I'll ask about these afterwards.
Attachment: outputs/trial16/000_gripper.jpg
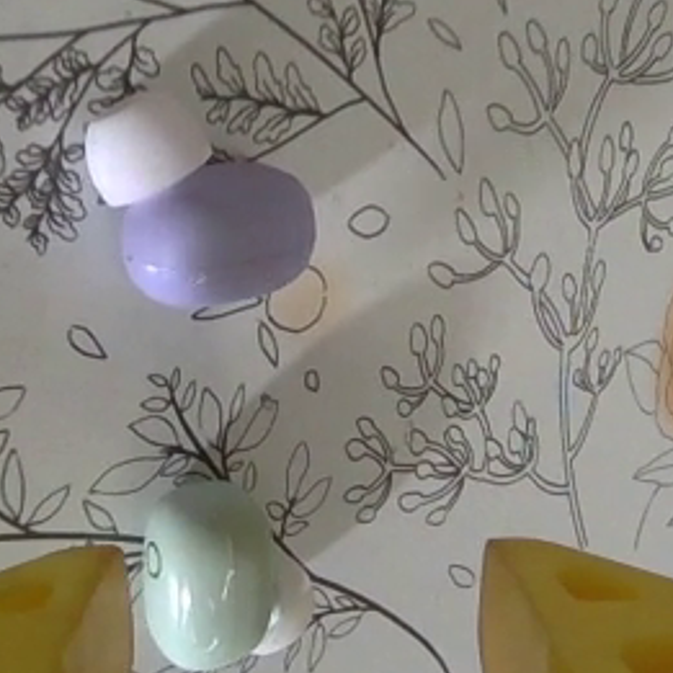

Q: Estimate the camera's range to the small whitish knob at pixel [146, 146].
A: Approximately 0.099 meters.
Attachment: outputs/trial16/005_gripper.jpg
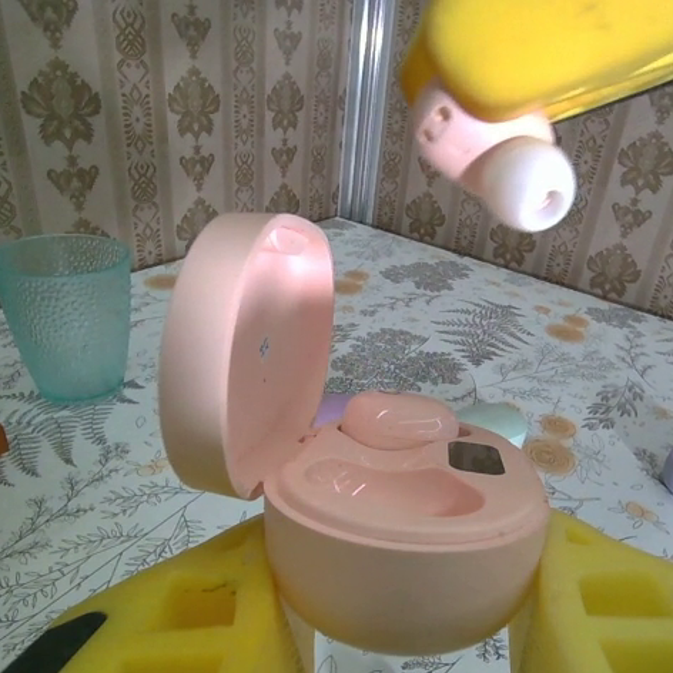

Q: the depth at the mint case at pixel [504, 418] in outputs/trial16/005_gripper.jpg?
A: Approximately 0.373 meters.
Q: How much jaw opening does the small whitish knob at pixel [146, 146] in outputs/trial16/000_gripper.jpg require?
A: Approximately 0.012 meters.
